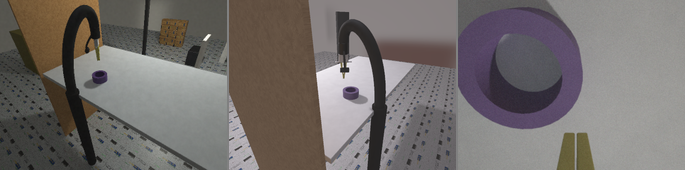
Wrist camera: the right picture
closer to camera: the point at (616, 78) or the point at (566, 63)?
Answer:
The point at (566, 63).
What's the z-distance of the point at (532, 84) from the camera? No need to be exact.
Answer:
9 inches.
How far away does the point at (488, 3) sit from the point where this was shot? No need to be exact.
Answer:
7 inches.
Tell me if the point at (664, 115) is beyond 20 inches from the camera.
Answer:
Nope.
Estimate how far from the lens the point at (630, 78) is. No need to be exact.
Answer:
9 inches.
